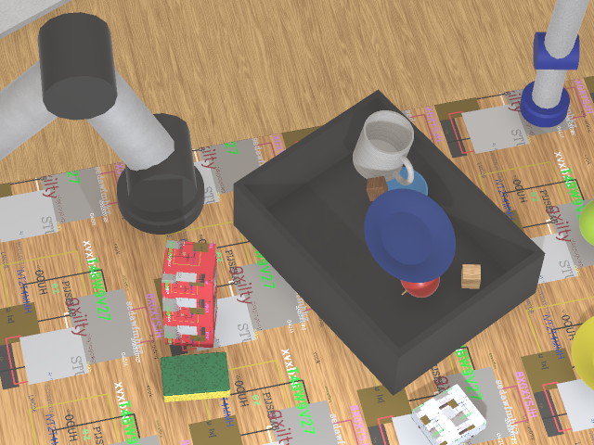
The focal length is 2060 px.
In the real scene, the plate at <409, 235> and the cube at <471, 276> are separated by 0.13 metres, point to point.
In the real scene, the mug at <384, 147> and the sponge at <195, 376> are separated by 0.49 metres, point to point.
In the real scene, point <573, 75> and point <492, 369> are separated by 1.29 metres, point to point.
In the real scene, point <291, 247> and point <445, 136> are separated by 0.41 metres, point to point.
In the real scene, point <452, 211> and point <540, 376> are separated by 0.32 metres, point to point.
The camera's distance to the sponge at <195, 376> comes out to 3.16 metres.
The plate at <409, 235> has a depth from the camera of 3.22 metres.
